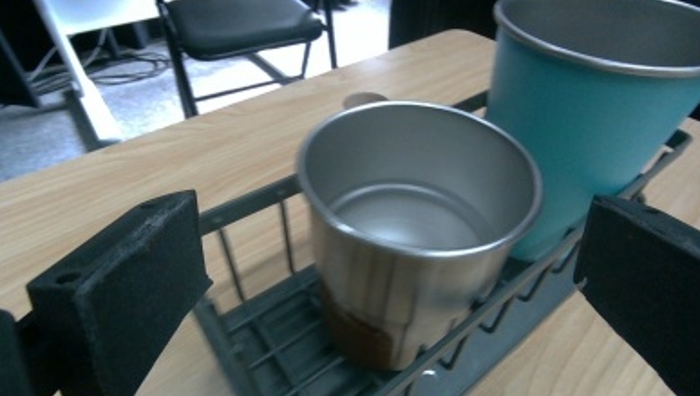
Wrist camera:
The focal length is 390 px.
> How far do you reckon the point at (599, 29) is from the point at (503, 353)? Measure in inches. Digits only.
6.4
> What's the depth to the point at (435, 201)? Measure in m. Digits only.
0.170
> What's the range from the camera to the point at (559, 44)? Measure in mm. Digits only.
183
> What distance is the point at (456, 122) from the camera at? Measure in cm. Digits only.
15.4
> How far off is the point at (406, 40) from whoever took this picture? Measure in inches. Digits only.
59.0
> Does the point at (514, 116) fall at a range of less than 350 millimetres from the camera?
Yes.
